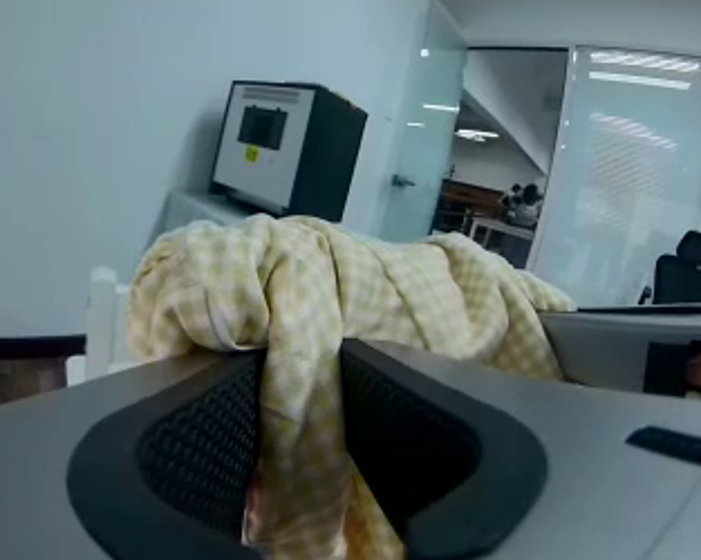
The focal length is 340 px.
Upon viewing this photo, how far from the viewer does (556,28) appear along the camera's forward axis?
1.925m

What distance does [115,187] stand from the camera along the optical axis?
103.9 centimetres

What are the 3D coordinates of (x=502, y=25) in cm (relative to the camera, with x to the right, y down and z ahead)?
(133.2, -194.3, 214.4)

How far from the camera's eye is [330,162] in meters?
1.132

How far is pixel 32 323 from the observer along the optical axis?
1006mm

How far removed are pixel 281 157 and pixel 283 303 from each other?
101.7 cm

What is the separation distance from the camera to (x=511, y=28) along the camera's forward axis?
2115 mm

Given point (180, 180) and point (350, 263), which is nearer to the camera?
point (350, 263)

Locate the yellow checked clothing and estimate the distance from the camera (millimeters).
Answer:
(350, 292), 128 millimeters

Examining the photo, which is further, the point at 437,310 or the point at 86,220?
the point at 86,220

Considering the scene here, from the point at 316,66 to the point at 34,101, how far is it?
1284 millimetres

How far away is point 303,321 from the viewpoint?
115 millimetres

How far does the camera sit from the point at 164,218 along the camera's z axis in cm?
123.8

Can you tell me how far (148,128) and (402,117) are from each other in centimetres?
167.5

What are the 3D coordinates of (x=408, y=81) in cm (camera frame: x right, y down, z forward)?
(44.1, -132.7, 204.8)

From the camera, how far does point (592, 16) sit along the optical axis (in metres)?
1.748

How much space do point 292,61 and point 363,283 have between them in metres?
1.613

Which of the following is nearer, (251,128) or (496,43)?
(251,128)
